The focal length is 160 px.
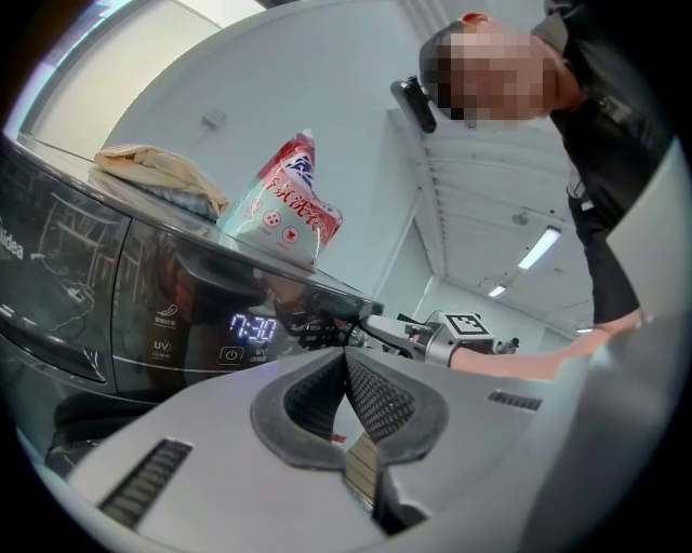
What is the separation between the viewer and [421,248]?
3.31m

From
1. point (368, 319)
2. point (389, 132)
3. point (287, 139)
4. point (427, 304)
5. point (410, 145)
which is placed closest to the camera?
point (368, 319)

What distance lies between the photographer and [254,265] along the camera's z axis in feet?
0.36

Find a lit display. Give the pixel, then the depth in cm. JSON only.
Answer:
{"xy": [252, 325], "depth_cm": 11.6}

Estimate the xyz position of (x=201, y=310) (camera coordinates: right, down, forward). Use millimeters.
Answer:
(-93, 25, 85)

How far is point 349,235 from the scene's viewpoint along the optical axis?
1.33m

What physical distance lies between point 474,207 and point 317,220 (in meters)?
2.78

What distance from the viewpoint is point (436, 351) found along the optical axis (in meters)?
0.17

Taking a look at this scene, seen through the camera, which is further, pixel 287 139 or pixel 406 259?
pixel 406 259

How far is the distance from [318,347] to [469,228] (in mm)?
3340

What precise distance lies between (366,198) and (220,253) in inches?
55.15

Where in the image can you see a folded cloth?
[158, 174]

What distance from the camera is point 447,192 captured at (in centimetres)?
204.0

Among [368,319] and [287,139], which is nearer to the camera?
[368,319]

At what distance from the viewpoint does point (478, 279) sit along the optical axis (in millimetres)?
4171

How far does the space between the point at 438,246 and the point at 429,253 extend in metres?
0.41

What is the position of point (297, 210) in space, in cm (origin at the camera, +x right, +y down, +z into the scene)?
(-6.7, -8.9, 21.9)

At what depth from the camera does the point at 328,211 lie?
0.974ft

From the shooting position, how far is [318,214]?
0.25 m
